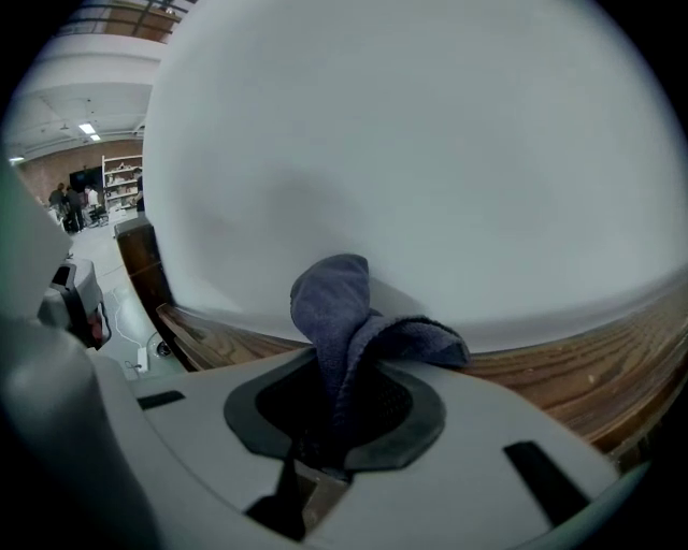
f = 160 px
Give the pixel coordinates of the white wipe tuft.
I can't answer that: there isn't a white wipe tuft in the photo.

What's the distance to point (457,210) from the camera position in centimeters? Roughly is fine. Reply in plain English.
Approximately 10 cm.

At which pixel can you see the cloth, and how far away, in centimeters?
(349,322), 9 cm

